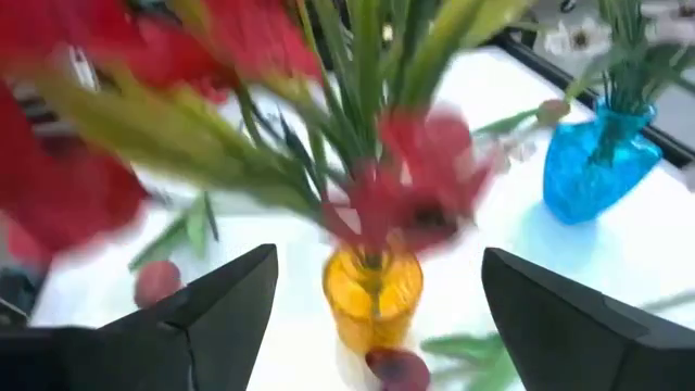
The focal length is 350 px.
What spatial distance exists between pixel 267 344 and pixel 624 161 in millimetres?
356

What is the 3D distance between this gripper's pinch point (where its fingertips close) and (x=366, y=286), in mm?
124

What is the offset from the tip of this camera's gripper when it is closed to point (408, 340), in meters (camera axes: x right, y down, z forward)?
(0.039, 0.101, 0.181)

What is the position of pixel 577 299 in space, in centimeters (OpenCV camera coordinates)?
(4.6, 2.1, 7.1)

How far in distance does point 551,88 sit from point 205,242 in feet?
1.872

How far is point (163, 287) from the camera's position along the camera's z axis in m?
0.310

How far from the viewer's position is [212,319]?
6.5cm

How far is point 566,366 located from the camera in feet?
0.231

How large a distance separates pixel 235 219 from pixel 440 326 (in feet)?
0.801

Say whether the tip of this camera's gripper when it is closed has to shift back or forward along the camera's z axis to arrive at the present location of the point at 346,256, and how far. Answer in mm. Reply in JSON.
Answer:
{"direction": "forward", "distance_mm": 127}

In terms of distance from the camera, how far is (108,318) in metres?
0.316

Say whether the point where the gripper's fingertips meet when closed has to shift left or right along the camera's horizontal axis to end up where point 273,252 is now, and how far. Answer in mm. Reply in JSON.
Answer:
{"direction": "left", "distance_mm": 32}

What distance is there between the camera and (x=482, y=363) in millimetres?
273

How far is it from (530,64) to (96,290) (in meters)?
0.717

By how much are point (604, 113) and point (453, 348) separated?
24.0 cm

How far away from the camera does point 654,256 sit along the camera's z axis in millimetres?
337

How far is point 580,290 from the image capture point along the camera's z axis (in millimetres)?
75

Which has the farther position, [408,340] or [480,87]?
[480,87]

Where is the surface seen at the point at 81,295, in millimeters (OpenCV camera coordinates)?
(-258, 95, 333)

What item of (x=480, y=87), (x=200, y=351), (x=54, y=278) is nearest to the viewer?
(x=200, y=351)

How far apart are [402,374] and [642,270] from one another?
261 mm

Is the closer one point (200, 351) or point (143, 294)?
point (200, 351)

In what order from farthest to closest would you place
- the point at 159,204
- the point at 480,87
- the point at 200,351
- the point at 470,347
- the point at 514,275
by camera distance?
the point at 480,87
the point at 159,204
the point at 470,347
the point at 514,275
the point at 200,351

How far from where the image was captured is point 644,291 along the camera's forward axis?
0.312m

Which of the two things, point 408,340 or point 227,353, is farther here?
point 408,340

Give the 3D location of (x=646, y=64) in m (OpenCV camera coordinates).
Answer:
(0.216, -0.096, 0.252)

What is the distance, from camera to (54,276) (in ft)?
1.152
